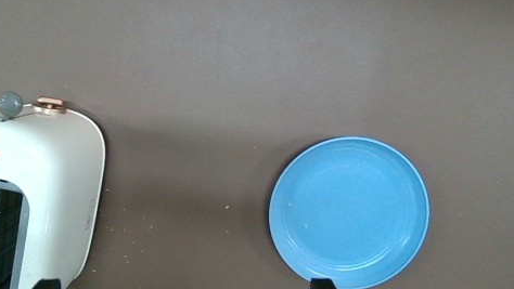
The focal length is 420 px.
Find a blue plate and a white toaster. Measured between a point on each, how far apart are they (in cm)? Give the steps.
Blue plate: at (350, 212), depth: about 53.9 cm
White toaster: at (47, 178), depth: about 38.2 cm
Offset across the image: about 33.4 cm
Depth offset = 53.9 - 38.2 = 15.7 cm
Total distance = sqrt(offset across the image^2 + depth offset^2) = sqrt(33.4^2 + 15.7^2) = 36.9 cm
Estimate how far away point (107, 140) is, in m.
0.54
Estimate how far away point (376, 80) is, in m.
0.53
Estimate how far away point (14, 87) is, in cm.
53.2
